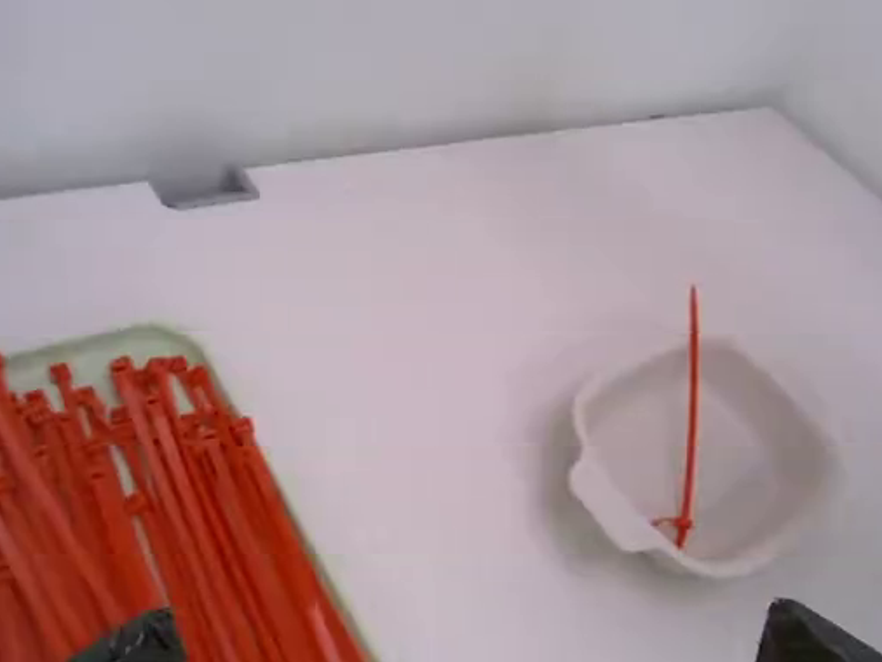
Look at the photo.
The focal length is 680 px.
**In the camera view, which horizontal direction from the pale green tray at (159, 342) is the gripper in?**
right

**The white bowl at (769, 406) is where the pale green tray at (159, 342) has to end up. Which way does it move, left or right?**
right

